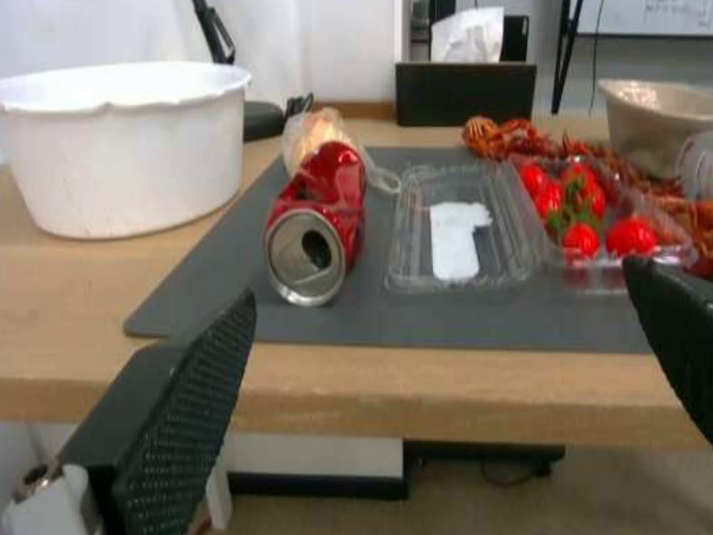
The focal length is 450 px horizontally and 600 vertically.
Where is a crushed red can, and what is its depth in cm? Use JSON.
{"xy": [313, 240], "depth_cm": 29.7}
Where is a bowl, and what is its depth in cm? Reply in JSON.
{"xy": [127, 149], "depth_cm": 36.3}
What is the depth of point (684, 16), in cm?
254.6
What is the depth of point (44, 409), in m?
0.252
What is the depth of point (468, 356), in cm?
25.7
